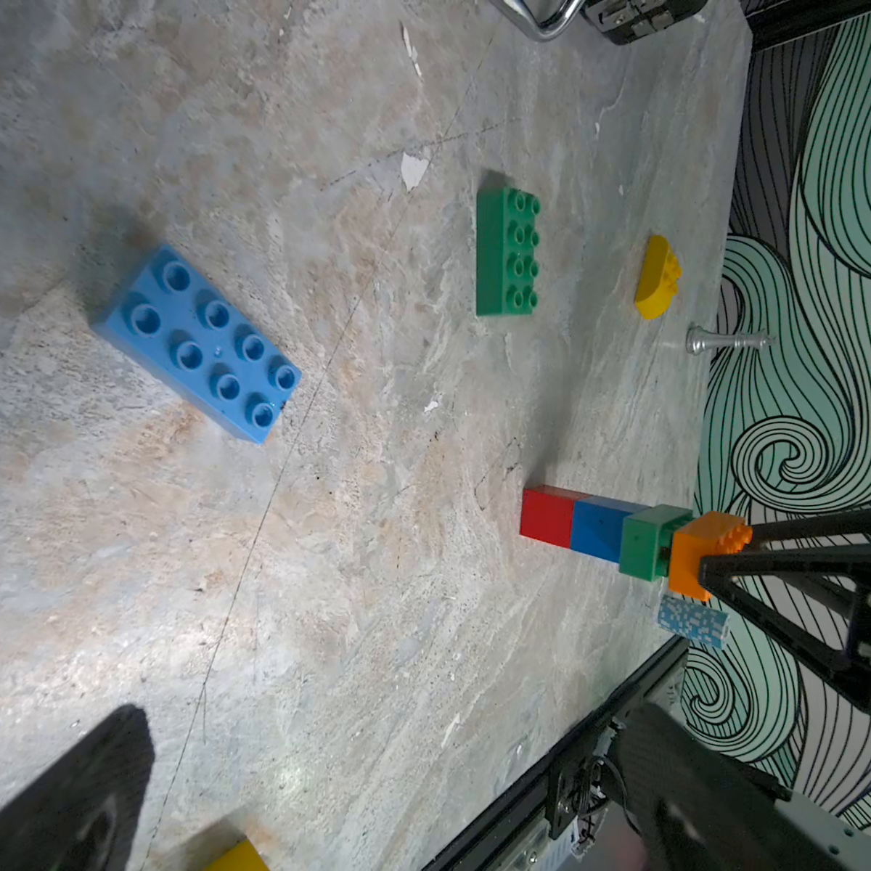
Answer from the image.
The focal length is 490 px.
Depth of the light blue brick @ (x=170, y=321) from the viewer? [cm] Digits only.
15.6

I need the width of the light blue brick @ (x=170, y=321). [cm] Digits only.
3.2

